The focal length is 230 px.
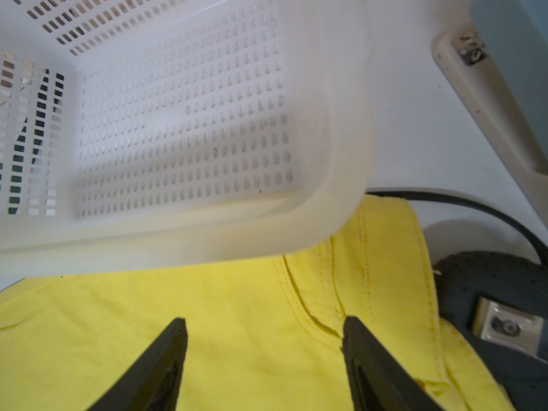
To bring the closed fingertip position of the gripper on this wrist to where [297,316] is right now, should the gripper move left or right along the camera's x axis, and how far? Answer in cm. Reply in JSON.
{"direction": "right", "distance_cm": 2.3}

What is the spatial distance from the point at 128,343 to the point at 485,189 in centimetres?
30.5

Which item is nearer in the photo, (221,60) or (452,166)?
(452,166)

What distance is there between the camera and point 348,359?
0.299 ft

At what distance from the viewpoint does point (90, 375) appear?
216 millimetres

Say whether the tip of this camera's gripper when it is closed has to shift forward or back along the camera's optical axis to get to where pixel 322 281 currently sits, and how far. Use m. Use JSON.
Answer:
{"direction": "forward", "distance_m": 0.072}

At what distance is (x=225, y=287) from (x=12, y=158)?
25.6 centimetres

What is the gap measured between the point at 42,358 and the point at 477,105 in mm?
440

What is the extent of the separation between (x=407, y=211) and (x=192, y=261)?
132 mm

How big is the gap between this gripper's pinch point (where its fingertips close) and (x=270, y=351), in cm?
9.9

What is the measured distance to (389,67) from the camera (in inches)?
7.14

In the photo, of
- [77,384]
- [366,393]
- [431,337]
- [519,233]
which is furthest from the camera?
[77,384]

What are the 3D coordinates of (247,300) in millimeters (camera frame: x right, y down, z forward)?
(-22, 72, 186)

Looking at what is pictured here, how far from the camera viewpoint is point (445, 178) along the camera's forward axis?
163 mm

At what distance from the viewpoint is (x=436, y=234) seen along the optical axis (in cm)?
16.1

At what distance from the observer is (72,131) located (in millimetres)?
264

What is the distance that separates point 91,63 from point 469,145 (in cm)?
40.1

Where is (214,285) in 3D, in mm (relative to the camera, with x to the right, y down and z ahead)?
(-51, 64, 195)

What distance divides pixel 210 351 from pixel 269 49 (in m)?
0.255

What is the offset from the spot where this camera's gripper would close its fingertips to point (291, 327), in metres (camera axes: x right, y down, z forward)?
(0.019, 0.037, 0.080)

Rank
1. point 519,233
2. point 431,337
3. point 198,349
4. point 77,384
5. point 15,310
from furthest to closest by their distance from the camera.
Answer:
1. point 15,310
2. point 77,384
3. point 198,349
4. point 519,233
5. point 431,337

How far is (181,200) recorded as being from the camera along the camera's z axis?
215 millimetres

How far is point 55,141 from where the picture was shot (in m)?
0.252

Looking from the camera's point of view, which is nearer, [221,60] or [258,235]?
[258,235]

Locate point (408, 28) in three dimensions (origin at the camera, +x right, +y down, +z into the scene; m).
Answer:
(0.103, -0.128, 0.181)

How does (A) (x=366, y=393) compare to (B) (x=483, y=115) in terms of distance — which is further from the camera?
(B) (x=483, y=115)

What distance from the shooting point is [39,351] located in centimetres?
23.5
